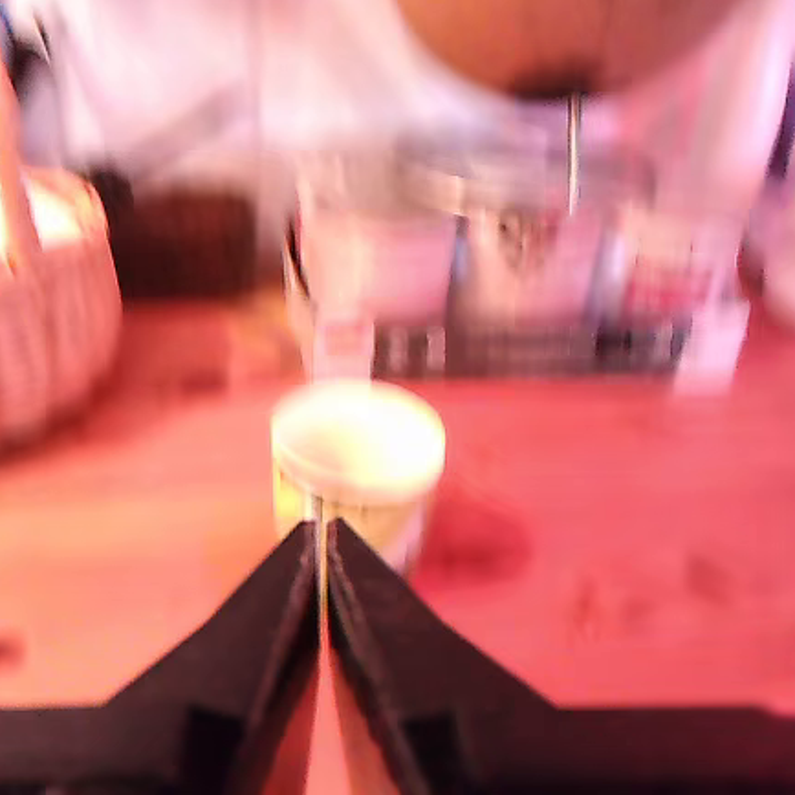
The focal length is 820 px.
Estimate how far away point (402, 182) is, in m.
0.574
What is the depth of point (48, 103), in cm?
67.4
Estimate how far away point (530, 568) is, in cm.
43.0
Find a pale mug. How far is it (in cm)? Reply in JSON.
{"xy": [358, 460], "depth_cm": 43.6}
